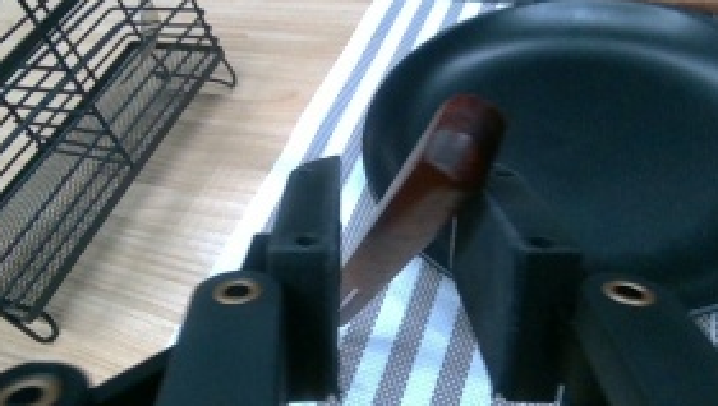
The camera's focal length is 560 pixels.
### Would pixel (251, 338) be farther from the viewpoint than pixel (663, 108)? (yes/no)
no

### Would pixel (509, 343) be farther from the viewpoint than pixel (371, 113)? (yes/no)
no

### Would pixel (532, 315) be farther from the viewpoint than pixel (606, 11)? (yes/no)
no

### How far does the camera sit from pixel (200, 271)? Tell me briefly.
In camera coordinates, pixel (200, 271) has a depth of 29.2 cm.

